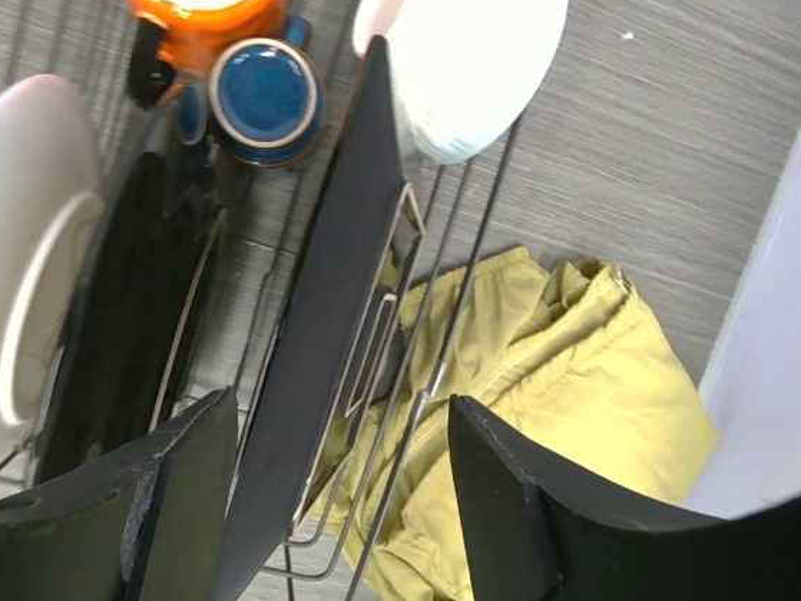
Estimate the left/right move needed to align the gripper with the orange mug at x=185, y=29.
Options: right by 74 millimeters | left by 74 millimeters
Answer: left by 74 millimeters
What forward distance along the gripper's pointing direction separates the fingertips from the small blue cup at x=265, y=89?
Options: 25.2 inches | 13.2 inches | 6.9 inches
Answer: 6.9 inches
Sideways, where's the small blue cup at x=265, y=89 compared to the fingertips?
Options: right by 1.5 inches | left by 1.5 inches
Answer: left by 1.5 inches
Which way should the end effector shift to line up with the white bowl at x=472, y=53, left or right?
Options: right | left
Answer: right
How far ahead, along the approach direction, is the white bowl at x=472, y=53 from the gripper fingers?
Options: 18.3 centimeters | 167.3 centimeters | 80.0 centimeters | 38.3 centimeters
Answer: 18.3 centimeters
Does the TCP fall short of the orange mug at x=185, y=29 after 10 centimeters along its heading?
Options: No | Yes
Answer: Yes
